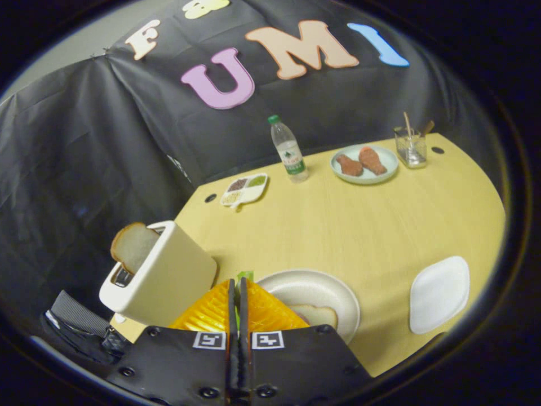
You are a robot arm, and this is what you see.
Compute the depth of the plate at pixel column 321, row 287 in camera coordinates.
~26.5 centimetres
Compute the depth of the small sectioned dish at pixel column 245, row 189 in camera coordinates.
~63.9 centimetres
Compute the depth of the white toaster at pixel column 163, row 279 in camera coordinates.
~22.5 centimetres
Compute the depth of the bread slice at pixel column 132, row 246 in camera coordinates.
~24.0 centimetres
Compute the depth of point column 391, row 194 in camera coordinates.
~41.0 centimetres
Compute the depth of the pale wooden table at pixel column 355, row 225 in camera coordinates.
~37.4 centimetres
